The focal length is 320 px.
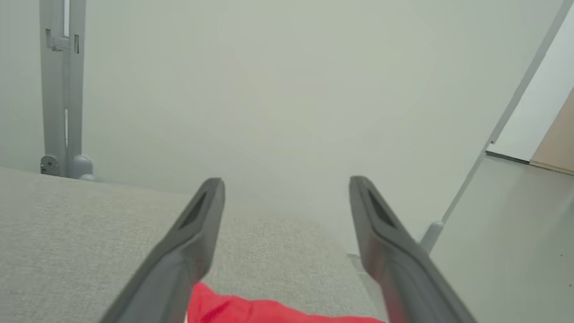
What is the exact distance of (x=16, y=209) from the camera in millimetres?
321

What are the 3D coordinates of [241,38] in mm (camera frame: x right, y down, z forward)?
(-92, -251, 635)

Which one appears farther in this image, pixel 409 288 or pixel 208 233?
pixel 208 233

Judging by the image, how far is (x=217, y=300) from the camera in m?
0.278

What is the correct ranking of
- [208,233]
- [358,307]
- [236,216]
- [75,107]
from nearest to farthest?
1. [208,233]
2. [358,307]
3. [236,216]
4. [75,107]

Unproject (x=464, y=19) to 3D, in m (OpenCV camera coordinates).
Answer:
(0.386, -0.309, 0.690)

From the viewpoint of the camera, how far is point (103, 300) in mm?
263

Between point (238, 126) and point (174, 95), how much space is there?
154mm

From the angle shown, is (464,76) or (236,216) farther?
(464,76)

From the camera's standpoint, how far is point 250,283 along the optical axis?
338mm

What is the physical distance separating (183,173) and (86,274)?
47.8 centimetres

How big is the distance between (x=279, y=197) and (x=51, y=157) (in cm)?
53.4

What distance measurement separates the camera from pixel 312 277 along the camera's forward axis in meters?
0.385

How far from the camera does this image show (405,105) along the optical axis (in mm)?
759

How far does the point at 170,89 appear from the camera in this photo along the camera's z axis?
2.160ft

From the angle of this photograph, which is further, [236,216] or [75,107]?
[75,107]

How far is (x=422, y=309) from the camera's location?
0.212 feet

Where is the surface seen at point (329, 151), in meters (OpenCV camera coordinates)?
(0.105, -0.025, 0.781)

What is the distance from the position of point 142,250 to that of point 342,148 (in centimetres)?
55.5

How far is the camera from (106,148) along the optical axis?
69.2cm

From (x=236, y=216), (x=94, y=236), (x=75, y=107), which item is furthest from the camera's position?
(x=75, y=107)

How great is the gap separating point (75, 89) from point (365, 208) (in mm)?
723
